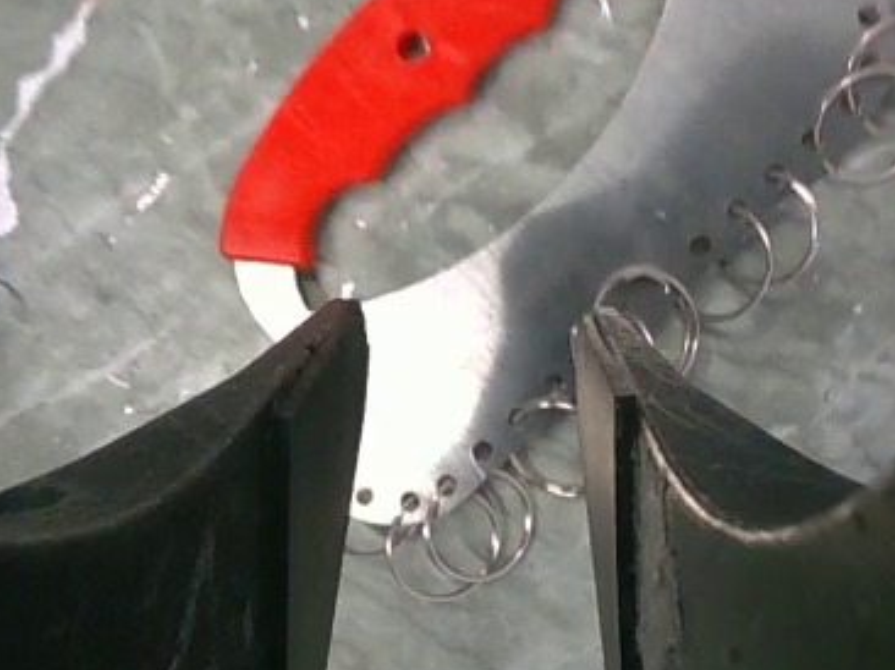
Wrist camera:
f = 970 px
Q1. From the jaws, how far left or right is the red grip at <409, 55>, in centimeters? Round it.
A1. left: 2 cm

